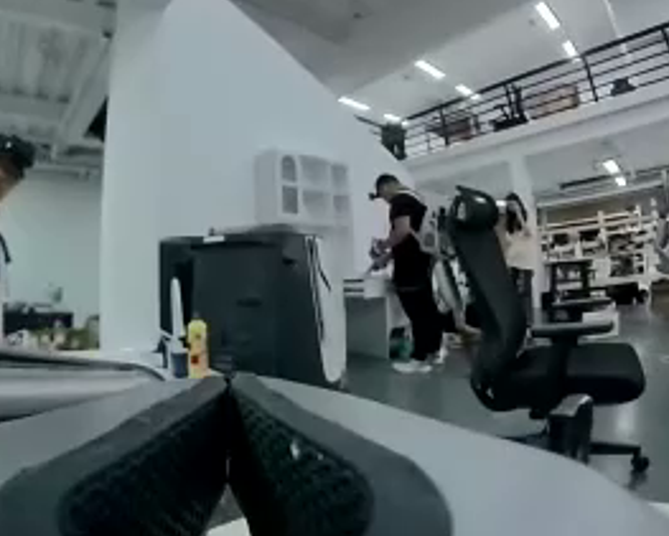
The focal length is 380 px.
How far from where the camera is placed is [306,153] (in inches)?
127.74

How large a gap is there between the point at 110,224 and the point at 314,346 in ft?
3.584

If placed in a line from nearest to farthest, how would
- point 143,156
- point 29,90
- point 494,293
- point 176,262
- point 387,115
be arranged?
1. point 494,293
2. point 143,156
3. point 176,262
4. point 29,90
5. point 387,115

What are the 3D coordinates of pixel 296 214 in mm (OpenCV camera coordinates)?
(-300, -429, 3116)

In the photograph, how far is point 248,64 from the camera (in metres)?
2.996

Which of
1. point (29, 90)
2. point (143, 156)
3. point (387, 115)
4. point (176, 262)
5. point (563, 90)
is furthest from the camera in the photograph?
point (387, 115)

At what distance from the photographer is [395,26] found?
6.075 meters

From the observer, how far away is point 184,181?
95.48 inches

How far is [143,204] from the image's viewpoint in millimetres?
1592

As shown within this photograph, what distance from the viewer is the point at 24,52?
195.4 cm

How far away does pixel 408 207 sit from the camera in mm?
2885

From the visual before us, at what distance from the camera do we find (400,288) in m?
3.127

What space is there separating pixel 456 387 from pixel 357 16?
6282 mm

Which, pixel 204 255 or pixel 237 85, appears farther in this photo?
pixel 237 85

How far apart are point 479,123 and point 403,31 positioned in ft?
6.829

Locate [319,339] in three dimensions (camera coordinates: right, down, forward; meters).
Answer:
(-0.064, 0.327, 1.803)

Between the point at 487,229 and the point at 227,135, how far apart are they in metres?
2.050

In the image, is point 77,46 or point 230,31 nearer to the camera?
point 77,46

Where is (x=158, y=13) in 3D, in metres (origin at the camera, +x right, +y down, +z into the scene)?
(-0.912, -1.399, 1.659)

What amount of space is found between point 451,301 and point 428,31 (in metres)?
5.075

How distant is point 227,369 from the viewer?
1.639 metres

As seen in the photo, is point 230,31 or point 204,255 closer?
point 204,255

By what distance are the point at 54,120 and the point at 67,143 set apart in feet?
1.410
